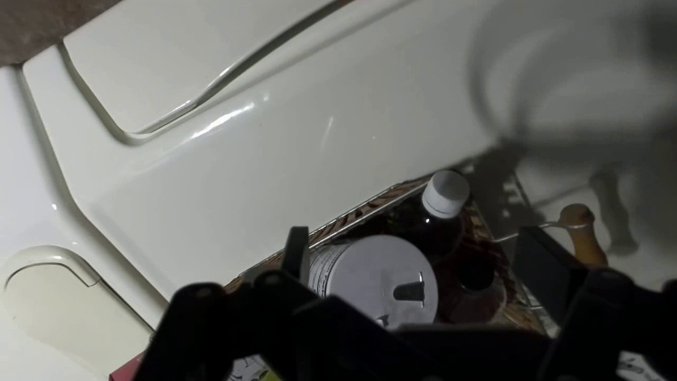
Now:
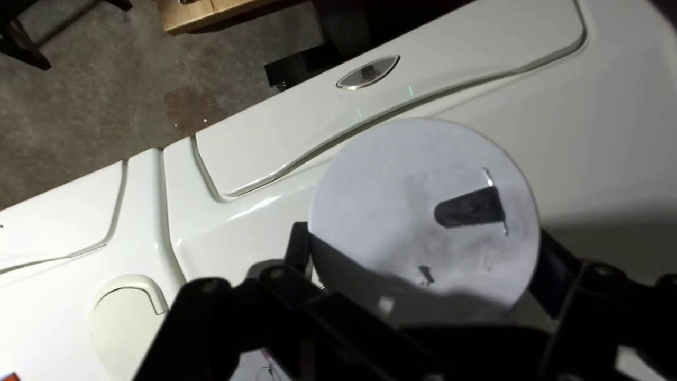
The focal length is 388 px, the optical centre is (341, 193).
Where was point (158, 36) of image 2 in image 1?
out of view
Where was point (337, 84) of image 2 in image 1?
out of view
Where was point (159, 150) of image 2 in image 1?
[16, 69]
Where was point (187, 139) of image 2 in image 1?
[53, 50]
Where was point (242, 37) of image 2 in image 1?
out of view
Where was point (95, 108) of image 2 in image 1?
out of view
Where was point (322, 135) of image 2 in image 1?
[252, 36]
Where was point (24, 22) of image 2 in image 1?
out of view
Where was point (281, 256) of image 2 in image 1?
[227, 203]
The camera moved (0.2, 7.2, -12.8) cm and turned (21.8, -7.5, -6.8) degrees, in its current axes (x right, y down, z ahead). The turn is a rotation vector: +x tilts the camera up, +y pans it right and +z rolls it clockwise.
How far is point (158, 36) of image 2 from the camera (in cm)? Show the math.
Same point in image 1: out of view, so can't triangulate
Depth by eye: about 153.6 cm
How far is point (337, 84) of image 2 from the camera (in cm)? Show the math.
Same point in image 1: out of view, so can't triangulate
Depth by eye: about 54.9 cm
